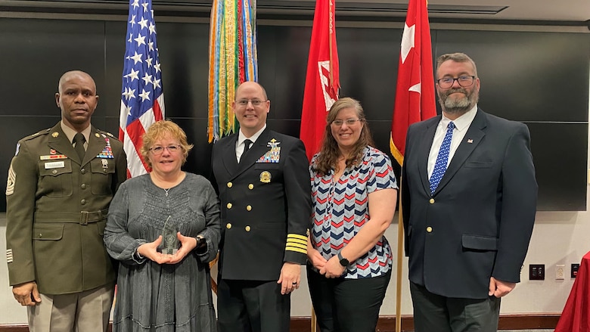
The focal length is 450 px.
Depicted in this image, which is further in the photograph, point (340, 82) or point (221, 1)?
point (340, 82)

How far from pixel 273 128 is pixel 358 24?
970 millimetres

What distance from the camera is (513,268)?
165cm

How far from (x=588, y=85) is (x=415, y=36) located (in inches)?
63.2

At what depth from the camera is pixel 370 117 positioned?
325 cm

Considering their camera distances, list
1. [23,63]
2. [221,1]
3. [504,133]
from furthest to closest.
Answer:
[23,63]
[221,1]
[504,133]

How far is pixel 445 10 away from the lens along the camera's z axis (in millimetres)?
3170

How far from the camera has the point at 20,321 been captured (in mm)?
3309

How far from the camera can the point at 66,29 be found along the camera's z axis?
3.07 metres

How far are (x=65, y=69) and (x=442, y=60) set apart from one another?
98.9 inches

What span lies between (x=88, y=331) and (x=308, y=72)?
1761 mm

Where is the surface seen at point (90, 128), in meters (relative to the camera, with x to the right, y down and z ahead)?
(-0.94, -0.17, 2.09)

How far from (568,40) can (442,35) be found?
0.93 meters

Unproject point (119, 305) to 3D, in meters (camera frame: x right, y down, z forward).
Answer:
(-0.71, 0.56, 1.83)

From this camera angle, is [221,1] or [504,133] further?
[221,1]

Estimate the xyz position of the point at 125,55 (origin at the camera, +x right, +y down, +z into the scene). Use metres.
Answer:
(-0.96, -0.63, 2.58)

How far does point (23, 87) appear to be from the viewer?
3049 mm

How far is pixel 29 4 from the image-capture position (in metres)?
2.99

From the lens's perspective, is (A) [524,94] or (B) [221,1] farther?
(A) [524,94]

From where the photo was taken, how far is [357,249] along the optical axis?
1.87 m

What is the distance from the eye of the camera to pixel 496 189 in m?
1.70

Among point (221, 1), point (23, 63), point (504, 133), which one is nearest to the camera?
point (504, 133)

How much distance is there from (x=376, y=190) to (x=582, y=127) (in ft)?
7.44
